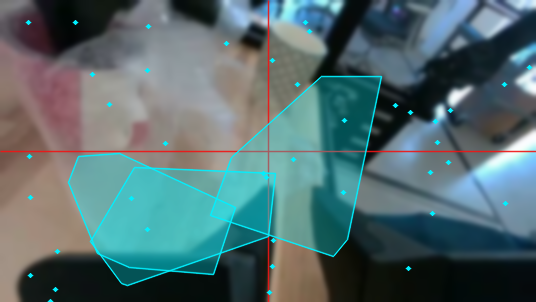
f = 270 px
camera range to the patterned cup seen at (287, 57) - 34 cm.
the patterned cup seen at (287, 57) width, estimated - 8 cm.
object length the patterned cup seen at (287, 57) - 12 cm.
